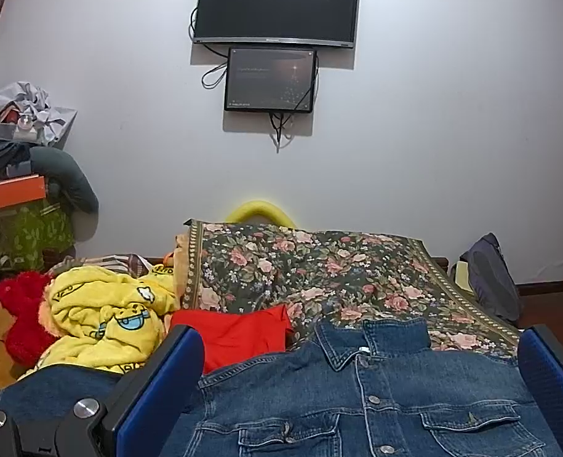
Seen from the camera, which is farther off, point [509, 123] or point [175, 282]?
point [509, 123]
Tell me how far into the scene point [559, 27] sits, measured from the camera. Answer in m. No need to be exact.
1.5
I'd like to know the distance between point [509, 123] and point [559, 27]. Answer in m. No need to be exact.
0.7
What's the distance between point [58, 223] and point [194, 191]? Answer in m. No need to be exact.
0.7
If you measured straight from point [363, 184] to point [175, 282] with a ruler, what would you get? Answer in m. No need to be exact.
1.2
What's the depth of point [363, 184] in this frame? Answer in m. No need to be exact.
1.8
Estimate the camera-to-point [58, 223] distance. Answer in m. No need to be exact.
1.6
